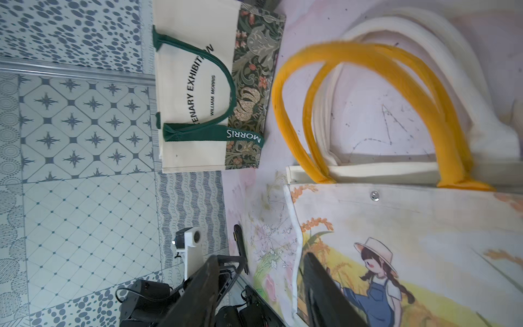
Operator: Suppose a fan blew on the yellow handle at [456, 173] from the side that faces away from the centre of the picture. Which way would it get pushed, right or left?
Robot: Left
Operator: Panning which way, right or left, would carry the yellow handle at [456, 173] out of view before it ever reaches the centre?
Robot: Left
